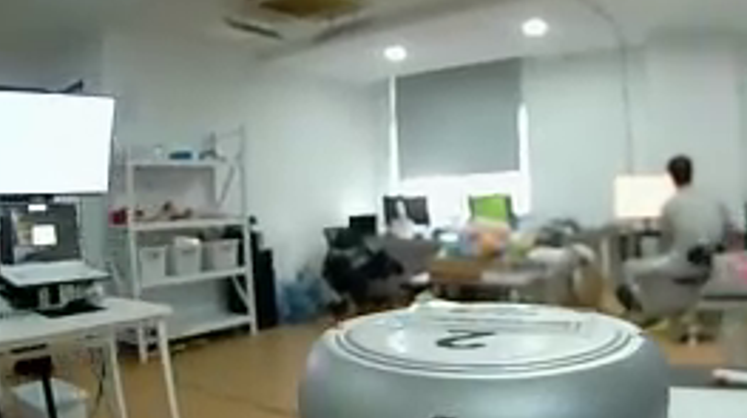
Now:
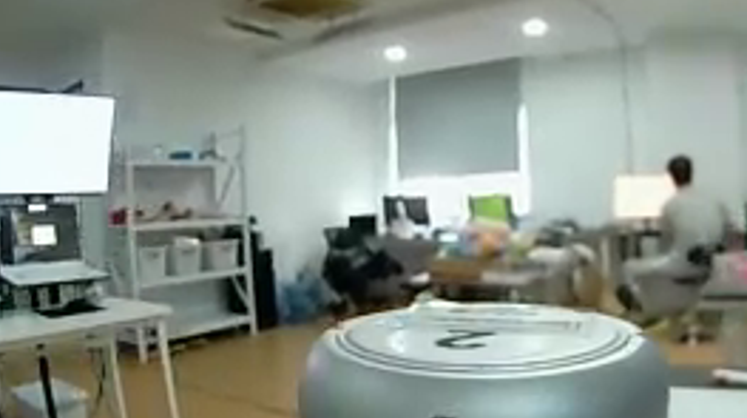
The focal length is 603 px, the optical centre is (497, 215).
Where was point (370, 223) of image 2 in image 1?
[370, 223]
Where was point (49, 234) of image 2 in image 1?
[49, 234]
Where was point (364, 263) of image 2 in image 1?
[365, 262]
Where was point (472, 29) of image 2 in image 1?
[473, 29]
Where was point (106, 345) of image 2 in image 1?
[106, 345]
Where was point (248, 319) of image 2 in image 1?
[248, 319]
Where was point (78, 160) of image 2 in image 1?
[78, 160]
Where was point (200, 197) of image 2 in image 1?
[200, 197]
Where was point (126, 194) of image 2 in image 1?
[126, 194]
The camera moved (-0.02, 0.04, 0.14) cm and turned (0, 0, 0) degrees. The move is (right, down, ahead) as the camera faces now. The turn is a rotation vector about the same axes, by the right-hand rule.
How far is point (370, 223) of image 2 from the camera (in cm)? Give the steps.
In image 1: (370, 223)
Lens distortion: small
Corrected for the turn = (370, 223) rotated by (0, 0, 0) degrees = (370, 223)
Disparity in x = 370 - 370 = 0 px, too small to triangulate
Depth by eye: about 582.8 cm
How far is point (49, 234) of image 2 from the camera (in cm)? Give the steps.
In image 1: (49, 234)
Lens distortion: too large to triangulate
Depth by eye: about 170.8 cm
